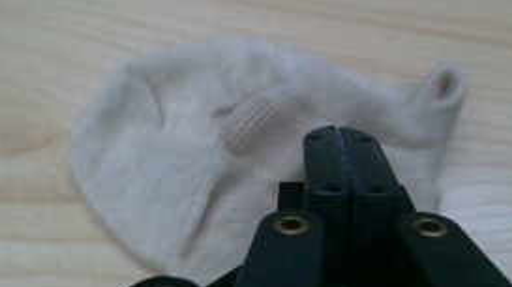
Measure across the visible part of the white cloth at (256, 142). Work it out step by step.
Actual span: about 11.2 cm
Endpoints: (87, 198), (461, 76)
Apparent span = sqrt((461 - 87)^2 + (198 - 76)^2) = 393 px
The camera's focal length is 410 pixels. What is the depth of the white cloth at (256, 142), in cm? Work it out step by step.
Depth = focal length * actual span / apparent span = 410 * 11.2 / 393 = 11.7 cm
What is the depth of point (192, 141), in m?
0.105
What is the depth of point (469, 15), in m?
0.154
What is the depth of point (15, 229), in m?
0.116
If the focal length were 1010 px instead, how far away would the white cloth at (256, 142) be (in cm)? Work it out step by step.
Depth = focal length * actual span / apparent span = 1010 * 11.2 / 393 = 28.8 cm
